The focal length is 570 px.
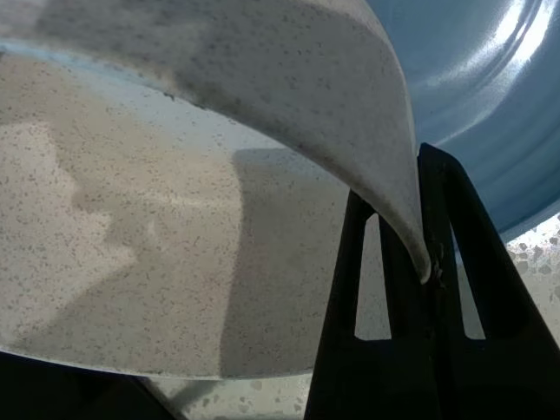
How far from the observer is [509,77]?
0.169 meters

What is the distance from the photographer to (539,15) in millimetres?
164

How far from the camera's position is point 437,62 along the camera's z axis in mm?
178

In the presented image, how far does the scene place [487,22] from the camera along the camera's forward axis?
0.563ft

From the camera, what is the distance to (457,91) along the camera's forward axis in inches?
6.94

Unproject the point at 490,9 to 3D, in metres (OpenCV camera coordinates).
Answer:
(0.066, -0.064, 0.171)

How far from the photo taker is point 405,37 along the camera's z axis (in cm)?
17.9

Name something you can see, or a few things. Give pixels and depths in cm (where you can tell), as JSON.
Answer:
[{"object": "cream-white speckled bowl", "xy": [58, 229]}, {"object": "light-blue plate", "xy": [535, 12], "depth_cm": 16.5}]

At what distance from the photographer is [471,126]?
0.569 feet

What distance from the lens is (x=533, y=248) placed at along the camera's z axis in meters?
0.175
